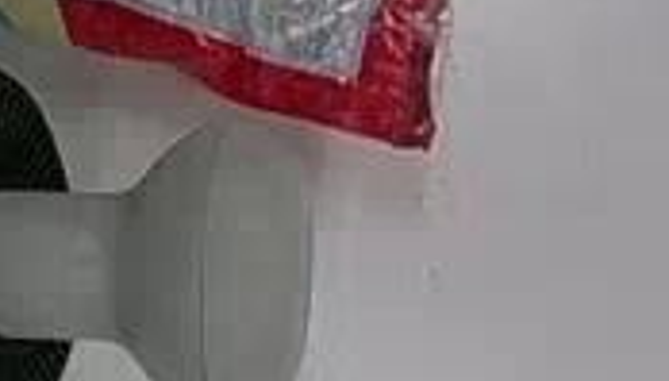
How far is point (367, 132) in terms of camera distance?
0.954 ft

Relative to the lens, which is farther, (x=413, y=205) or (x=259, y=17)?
(x=413, y=205)

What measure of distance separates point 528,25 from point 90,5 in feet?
0.645

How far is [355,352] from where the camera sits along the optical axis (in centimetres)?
31.8

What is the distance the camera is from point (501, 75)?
0.360 metres

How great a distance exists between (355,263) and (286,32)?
93 millimetres

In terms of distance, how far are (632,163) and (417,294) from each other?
133 millimetres

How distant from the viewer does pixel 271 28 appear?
27.6 centimetres

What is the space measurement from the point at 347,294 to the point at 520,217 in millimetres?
90

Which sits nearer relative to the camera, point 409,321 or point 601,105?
point 409,321

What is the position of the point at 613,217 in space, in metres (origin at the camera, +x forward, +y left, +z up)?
(0.384, -0.128, -0.013)

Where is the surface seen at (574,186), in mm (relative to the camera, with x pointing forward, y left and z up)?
(374, -107, 1)

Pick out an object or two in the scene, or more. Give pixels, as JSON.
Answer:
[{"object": "scanner", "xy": [221, 271]}]

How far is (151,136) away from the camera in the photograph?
0.944ft

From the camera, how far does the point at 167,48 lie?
266 millimetres

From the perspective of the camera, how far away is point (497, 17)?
0.361 meters

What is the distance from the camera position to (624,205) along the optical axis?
15.27 inches

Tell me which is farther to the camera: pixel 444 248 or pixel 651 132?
pixel 651 132
